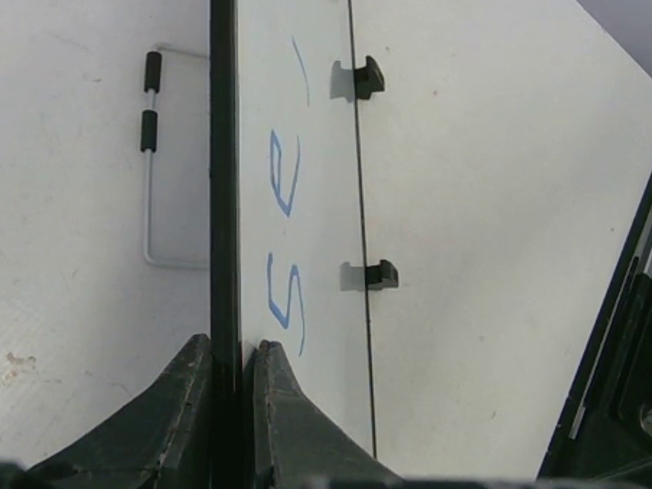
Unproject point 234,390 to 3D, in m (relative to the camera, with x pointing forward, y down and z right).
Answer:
(0.121, 0.029, -0.018)

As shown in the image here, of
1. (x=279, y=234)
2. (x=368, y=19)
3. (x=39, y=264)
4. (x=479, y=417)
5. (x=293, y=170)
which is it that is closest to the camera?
(x=279, y=234)

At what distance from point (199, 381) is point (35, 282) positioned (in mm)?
274

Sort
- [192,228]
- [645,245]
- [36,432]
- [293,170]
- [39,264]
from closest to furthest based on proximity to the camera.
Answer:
1. [293,170]
2. [36,432]
3. [39,264]
4. [192,228]
5. [645,245]

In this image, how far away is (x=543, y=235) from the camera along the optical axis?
1.799 ft

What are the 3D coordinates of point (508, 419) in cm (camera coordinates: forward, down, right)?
(48.0, 13.2, 13.7)

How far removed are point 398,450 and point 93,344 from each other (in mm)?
217

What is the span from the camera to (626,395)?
0.535 meters

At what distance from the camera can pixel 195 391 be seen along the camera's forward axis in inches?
4.06

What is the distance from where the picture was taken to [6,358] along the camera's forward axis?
324mm

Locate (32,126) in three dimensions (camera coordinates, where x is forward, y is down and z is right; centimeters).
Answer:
(36.4, -7.2, -17.8)

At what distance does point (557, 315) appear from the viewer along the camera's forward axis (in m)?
0.533

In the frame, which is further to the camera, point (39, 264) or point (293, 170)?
point (39, 264)

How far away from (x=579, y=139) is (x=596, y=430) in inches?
10.26

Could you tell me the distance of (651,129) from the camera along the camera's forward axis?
2.165 ft

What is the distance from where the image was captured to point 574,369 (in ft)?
1.725

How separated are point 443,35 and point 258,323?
0.470m

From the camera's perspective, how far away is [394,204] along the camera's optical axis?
1.579 ft

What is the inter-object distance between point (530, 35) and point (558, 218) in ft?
0.577

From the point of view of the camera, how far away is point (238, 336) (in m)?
0.124

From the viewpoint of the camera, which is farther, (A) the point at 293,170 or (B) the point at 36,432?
(B) the point at 36,432

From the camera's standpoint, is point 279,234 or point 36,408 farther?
point 36,408

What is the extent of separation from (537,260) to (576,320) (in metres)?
0.061
